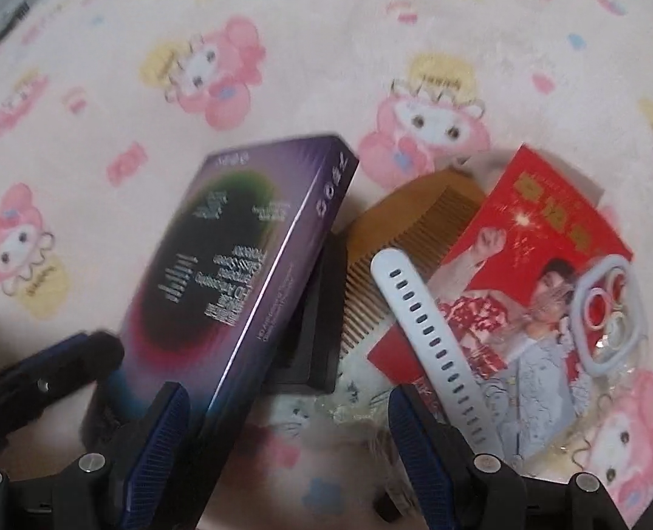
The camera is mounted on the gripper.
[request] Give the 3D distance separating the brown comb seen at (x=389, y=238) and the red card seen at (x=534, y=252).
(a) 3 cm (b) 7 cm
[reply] (b) 7 cm
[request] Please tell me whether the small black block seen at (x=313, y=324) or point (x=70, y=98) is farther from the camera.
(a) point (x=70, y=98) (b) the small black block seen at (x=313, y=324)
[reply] (a) point (x=70, y=98)
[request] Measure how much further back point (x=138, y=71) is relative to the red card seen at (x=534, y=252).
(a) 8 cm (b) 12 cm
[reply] (a) 8 cm
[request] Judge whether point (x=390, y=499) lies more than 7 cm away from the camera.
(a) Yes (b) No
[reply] (a) Yes
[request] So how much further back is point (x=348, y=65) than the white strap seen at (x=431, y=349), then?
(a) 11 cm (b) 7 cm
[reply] (b) 7 cm
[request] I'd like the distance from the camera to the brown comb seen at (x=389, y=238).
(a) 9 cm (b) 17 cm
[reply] (b) 17 cm
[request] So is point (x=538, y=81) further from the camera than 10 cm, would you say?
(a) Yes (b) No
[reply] (a) Yes
